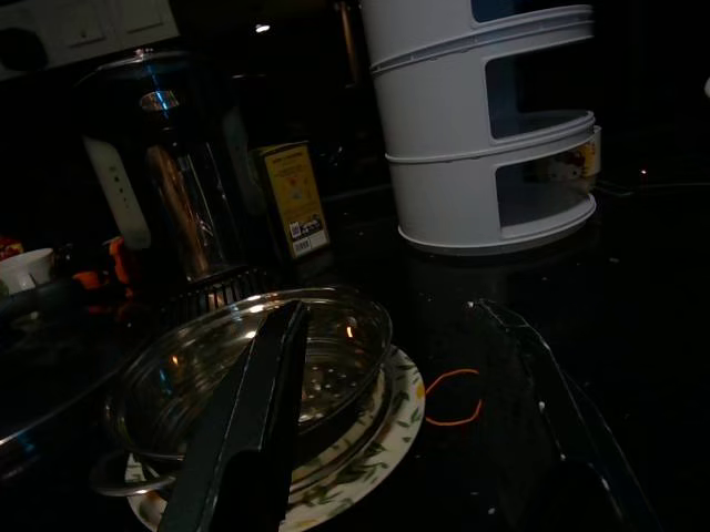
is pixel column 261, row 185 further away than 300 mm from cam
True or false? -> true
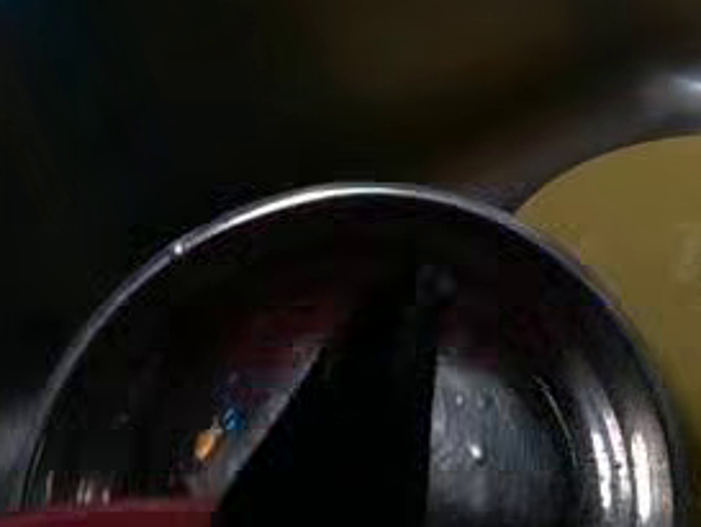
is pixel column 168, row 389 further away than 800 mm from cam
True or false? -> false
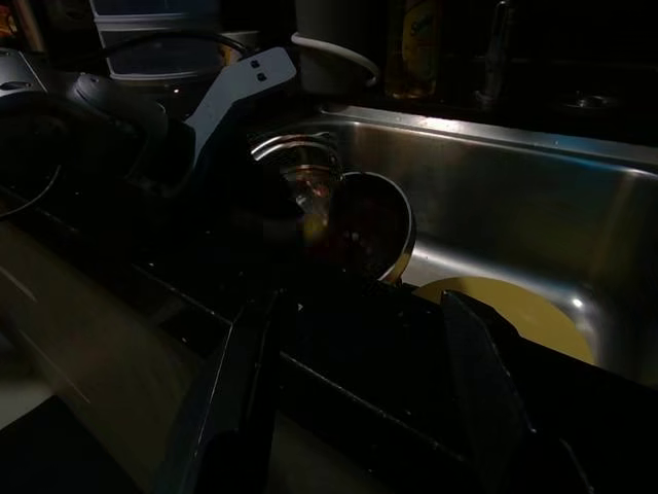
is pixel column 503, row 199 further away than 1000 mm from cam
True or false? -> false
